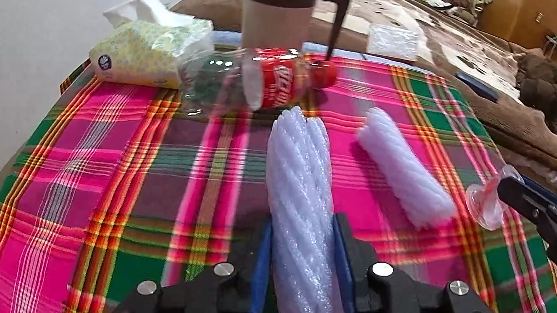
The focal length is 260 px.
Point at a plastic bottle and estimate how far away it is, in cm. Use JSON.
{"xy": [220, 83], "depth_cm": 20.2}
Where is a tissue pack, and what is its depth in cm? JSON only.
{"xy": [140, 53], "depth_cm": 21.3}
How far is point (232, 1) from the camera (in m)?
0.576
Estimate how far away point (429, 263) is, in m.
0.161
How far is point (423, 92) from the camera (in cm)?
33.4
